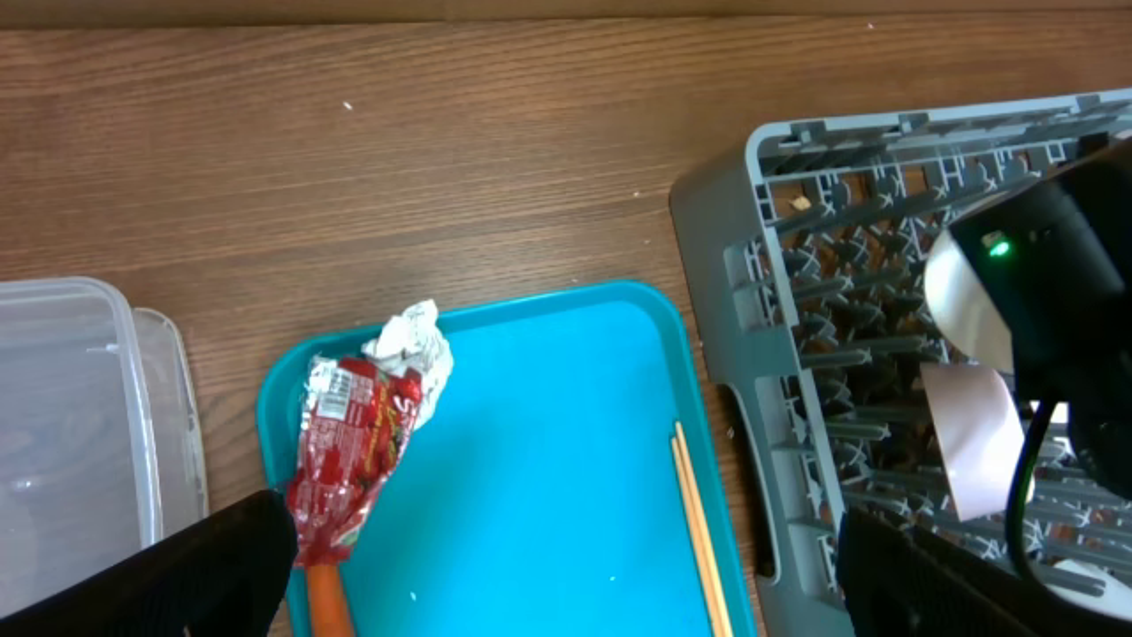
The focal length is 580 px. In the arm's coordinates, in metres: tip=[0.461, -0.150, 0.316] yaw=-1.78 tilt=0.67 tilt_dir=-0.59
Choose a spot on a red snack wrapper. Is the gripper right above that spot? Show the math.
Red snack wrapper: pixel (363, 404)
Where the gripper would land: (433, 439)
Gap right in the picture: about -0.047 m
Gap up in the picture: about 0.023 m
Picture right, in the arm's axes = (cos(yaw), sin(yaw)) = (cos(-1.78), sin(-1.78)) = (-0.208, -0.978)
Picture up, in the arm's axes = (-sin(yaw), cos(yaw)) = (0.978, -0.208)
Move = gap right * picture right + gap up * picture up = -0.047 * (-0.208, -0.978) + 0.023 * (0.978, -0.208) = (0.032, 0.041) m
New position = tip + move = (0.461, -0.150) + (0.032, 0.041) = (0.493, -0.109) m
Length of the move = sqrt(0.032^2 + 0.041^2) = 0.052 m
Lined up (within 0.02 m)? 0.052 >= 0.02, so no
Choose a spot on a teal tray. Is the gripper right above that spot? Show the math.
Teal tray: pixel (524, 542)
Where the gripper would land: (433, 439)
Gap right in the picture: about 0.065 m
Gap up in the picture: about -0.071 m
Picture right, in the arm's axes = (cos(yaw), sin(yaw)) = (cos(-1.78), sin(-1.78)) = (-0.208, -0.978)
Picture up, in the arm's axes = (-sin(yaw), cos(yaw)) = (0.978, -0.208)
Move = gap right * picture right + gap up * picture up = 0.065 * (-0.208, -0.978) + (-0.071) * (0.978, -0.208) = (-0.083, -0.049) m
New position = tip + move = (0.461, -0.150) + (-0.083, -0.049) = (0.378, -0.199) m
Length of the move = sqrt((-0.083)^2 + (-0.049)^2) = 0.096 m
Lined up (within 0.02 m)? 0.096 >= 0.02, so no
